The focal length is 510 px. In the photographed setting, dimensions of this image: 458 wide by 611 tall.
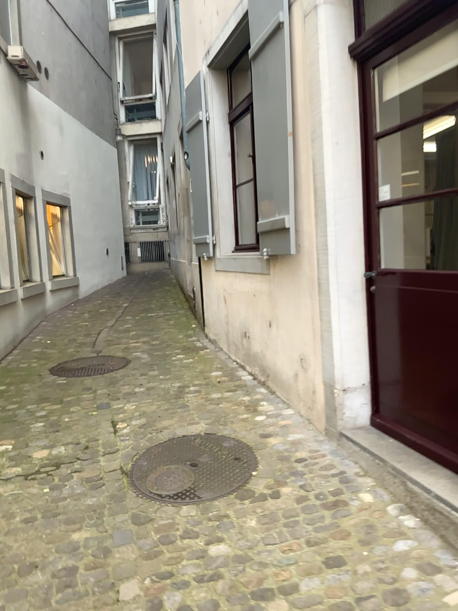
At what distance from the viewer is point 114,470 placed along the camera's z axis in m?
2.81

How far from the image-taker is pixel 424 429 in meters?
2.53

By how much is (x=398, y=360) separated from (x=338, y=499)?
2.56 ft

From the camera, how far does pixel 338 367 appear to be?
289 cm

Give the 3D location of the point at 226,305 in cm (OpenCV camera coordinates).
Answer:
(-1, 6, 486)

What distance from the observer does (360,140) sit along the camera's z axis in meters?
2.75

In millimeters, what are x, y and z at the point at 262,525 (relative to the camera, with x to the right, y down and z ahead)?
(153, 1009, 2273)

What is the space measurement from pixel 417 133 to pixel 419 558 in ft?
7.61

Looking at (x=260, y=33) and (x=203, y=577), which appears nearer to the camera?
(x=203, y=577)

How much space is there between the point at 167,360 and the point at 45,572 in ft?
9.04

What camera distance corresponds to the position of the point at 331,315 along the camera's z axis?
287 cm

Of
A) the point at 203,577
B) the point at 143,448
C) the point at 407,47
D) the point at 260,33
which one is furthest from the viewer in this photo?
the point at 260,33

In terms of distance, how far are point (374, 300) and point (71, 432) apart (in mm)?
2080

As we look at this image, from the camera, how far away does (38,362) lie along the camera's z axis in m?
4.86

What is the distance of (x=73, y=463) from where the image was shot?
2.92 metres

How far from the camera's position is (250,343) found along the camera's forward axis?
4.28 metres

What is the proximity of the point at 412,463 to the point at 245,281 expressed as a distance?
85.5 inches

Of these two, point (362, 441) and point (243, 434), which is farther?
point (243, 434)

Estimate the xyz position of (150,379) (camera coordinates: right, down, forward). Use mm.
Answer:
(-648, 673, 4250)

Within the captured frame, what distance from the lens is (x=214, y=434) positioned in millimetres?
3176

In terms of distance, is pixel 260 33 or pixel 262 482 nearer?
pixel 262 482

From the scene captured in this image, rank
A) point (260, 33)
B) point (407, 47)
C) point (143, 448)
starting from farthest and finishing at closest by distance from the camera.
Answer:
point (260, 33)
point (143, 448)
point (407, 47)

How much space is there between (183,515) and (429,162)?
247 centimetres
